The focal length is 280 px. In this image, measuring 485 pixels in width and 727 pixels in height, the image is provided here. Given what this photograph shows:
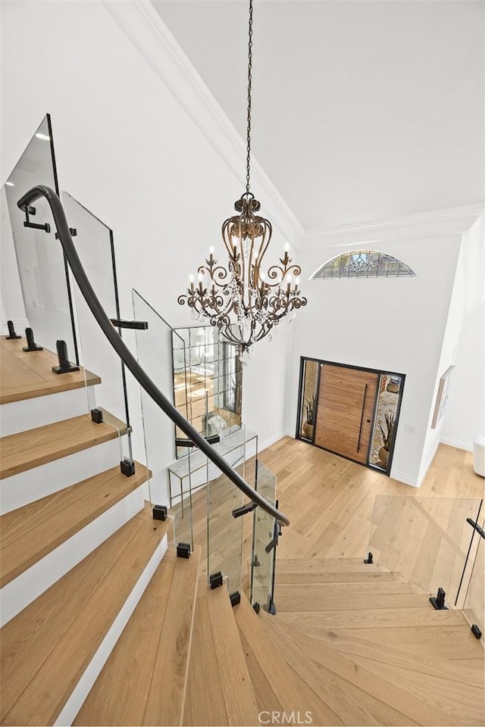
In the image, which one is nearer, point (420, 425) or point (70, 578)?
point (70, 578)

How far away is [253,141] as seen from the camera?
361 centimetres

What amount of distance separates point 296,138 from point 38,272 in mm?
3305

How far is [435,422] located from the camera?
4.89 meters

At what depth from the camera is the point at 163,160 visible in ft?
10.2

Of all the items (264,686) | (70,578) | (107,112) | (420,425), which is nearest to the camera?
(70,578)

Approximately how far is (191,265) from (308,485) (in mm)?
3823

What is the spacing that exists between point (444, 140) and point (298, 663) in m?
4.57

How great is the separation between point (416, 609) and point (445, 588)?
1151 mm

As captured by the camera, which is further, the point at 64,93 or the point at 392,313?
the point at 392,313

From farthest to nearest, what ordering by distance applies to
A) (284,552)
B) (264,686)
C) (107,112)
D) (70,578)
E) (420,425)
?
(420,425), (284,552), (107,112), (264,686), (70,578)

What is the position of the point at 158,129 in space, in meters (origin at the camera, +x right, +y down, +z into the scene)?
(-0.91, -2.51, 2.99)

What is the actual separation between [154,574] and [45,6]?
3.98 meters

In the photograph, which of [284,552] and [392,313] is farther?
[392,313]

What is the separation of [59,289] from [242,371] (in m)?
3.12

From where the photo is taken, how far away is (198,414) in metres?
3.84

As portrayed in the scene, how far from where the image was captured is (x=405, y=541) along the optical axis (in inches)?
139

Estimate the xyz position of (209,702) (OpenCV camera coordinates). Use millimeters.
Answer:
(-121, 1245, 1023)

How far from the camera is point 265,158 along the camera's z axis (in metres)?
3.82

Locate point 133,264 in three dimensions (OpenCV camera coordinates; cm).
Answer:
(-118, -107, 302)

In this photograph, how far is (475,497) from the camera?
14.6 feet

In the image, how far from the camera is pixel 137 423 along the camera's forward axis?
2.97 m

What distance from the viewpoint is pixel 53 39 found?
2.21 meters
